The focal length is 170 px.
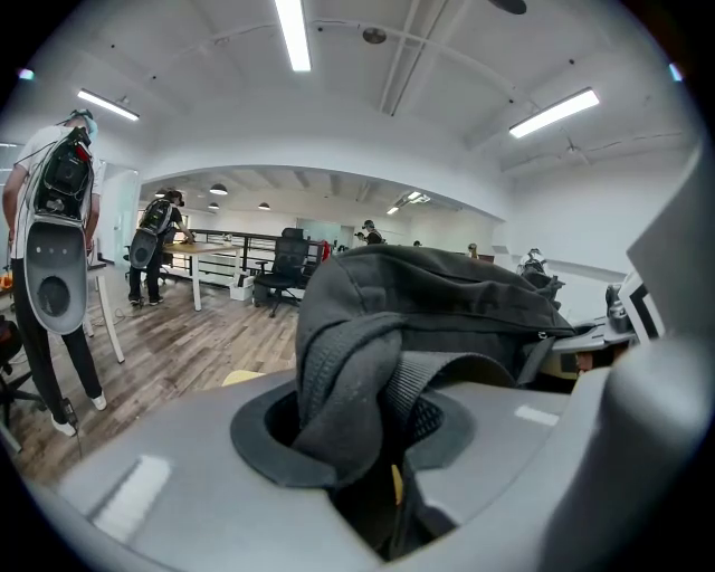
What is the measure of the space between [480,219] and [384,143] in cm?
327.8

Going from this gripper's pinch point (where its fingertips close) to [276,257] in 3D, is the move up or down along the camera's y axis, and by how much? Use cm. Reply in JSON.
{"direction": "up", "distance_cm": 45.3}

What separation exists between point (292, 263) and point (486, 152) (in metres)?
4.291

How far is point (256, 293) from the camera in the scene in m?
2.415

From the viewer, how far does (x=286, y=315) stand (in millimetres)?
2187

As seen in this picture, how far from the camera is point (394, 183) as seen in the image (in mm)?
2562

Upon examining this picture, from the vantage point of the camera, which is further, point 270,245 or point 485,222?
point 485,222

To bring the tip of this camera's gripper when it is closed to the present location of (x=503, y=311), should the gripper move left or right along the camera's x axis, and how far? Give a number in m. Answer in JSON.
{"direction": "right", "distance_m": 0.144}

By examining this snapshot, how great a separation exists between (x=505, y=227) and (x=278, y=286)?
4.435m

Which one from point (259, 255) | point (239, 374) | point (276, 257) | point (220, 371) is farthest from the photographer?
point (259, 255)

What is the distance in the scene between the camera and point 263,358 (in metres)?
1.302

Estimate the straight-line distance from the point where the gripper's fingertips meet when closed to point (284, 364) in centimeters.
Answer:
147.7

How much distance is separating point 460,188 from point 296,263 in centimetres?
320.7

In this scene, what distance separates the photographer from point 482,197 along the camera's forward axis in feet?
8.683

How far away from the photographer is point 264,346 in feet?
4.775

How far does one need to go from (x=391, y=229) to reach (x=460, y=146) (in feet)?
10.795

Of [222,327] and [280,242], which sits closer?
[222,327]

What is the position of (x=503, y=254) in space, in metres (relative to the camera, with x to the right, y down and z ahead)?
(3.255, -0.649, 2.962)

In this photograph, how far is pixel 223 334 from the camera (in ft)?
4.764

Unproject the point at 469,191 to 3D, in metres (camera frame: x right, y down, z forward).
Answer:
(2.198, -1.764, 2.617)

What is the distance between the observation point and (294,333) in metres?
1.799

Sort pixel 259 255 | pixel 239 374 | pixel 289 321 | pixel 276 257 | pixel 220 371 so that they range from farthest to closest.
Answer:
pixel 259 255 > pixel 276 257 > pixel 289 321 > pixel 220 371 > pixel 239 374

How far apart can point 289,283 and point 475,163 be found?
13.345 feet

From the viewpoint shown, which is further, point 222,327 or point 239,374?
point 222,327

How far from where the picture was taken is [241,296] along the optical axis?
2.290 m

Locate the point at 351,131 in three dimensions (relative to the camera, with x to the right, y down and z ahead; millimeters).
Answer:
(-56, -2580, 2270)

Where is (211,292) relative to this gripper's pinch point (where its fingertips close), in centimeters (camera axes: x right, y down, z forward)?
(-238.9, 8.8, 220.3)
